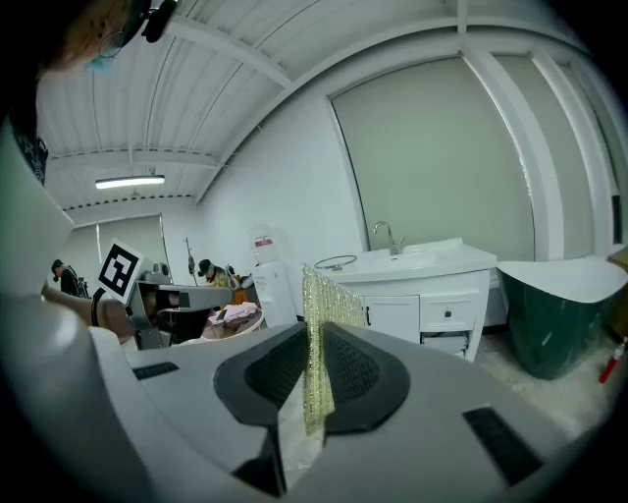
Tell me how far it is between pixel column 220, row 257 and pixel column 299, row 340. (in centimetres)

Approx. 374.1 centimetres

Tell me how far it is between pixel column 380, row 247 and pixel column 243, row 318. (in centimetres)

Approx. 148.3 centimetres

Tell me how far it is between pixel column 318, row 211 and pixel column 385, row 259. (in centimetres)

Approx. 77.8 centimetres

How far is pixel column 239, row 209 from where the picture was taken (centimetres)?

Approx. 226.0 centimetres

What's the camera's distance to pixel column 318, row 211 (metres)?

Approx. 1.439 metres

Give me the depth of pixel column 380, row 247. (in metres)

Approx. 1.310 metres

